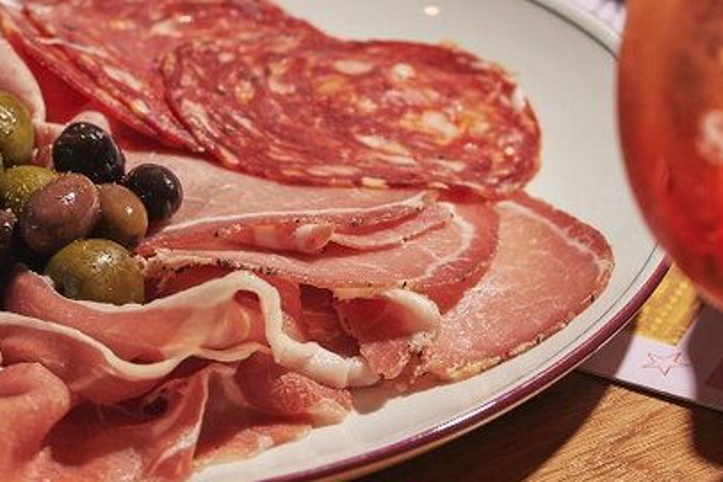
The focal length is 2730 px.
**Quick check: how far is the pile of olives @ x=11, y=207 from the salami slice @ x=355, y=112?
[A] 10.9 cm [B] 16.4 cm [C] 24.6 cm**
A

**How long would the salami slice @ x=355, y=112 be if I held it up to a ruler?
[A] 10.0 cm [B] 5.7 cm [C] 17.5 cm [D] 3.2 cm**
A

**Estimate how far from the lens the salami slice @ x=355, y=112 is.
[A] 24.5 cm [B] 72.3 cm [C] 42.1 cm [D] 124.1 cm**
B

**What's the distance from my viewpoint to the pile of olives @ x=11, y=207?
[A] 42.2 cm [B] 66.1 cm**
B

